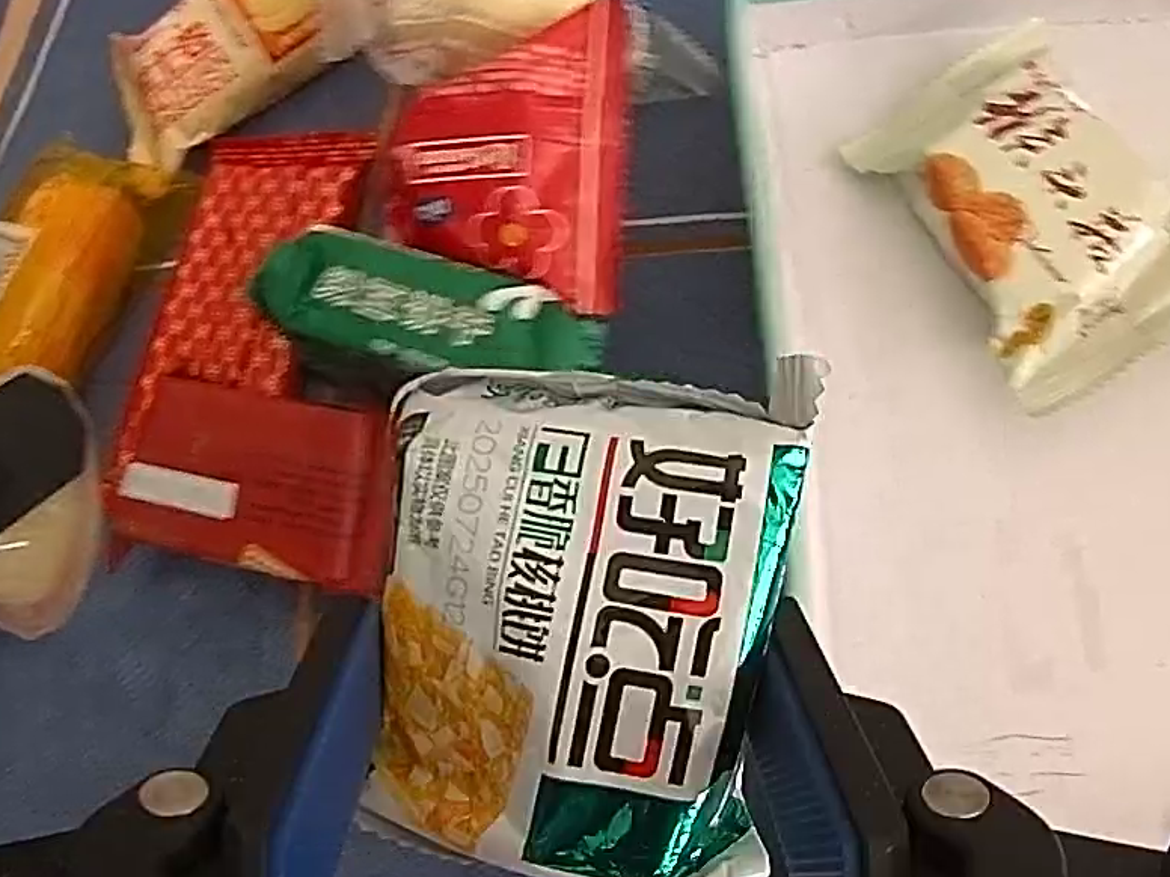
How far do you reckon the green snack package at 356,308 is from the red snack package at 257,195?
86 millimeters
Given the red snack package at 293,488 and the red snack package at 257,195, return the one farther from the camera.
The red snack package at 257,195
